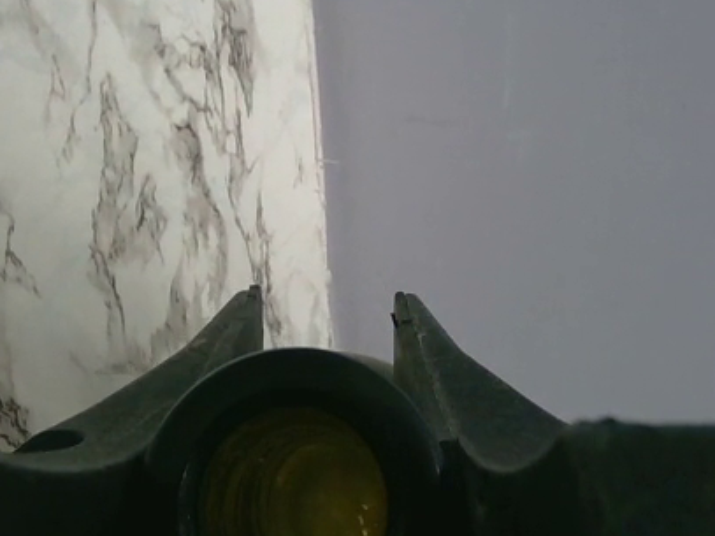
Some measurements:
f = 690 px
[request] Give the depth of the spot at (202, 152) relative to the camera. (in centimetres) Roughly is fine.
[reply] Approximately 29 centimetres
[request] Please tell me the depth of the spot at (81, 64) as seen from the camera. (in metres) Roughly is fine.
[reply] Approximately 0.21 metres
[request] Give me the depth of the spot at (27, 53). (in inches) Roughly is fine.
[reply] Approximately 8 inches
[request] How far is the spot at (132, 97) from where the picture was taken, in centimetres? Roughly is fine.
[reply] Approximately 24 centimetres
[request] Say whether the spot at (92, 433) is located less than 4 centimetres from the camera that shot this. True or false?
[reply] False
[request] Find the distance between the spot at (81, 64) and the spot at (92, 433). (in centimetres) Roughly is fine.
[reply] Approximately 17 centimetres
